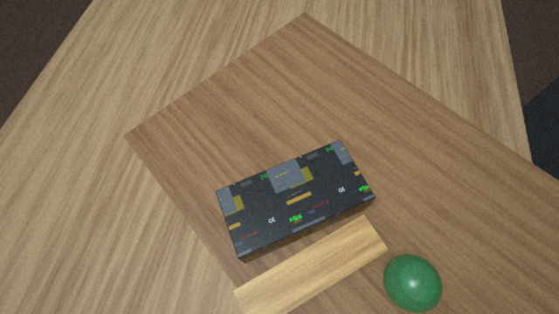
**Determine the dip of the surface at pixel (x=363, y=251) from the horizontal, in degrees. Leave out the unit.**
0

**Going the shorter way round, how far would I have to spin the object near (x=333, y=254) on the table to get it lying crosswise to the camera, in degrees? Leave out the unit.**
29

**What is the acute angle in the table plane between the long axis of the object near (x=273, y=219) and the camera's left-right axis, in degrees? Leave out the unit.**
23

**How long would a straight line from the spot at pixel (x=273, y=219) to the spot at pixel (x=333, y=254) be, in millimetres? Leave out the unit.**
54

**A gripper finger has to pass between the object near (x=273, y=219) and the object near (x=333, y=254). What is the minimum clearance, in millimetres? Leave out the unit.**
5

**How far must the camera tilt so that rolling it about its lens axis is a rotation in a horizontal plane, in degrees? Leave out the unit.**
27

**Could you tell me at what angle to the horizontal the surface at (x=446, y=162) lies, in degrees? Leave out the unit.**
0

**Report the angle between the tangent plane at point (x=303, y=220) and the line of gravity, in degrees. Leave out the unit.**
90

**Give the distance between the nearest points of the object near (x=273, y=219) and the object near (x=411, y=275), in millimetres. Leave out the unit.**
44

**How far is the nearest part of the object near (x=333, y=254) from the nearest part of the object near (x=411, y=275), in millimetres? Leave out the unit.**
7

